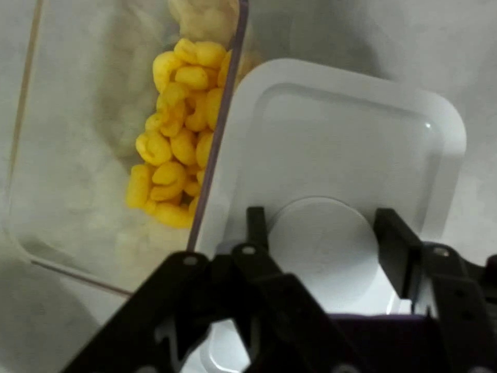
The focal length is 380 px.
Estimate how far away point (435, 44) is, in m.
0.290
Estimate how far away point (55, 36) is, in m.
0.348
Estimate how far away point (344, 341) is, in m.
0.077
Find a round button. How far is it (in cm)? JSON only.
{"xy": [324, 243], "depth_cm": 16.5}
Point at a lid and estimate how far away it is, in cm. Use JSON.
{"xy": [336, 134], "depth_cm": 17.2}
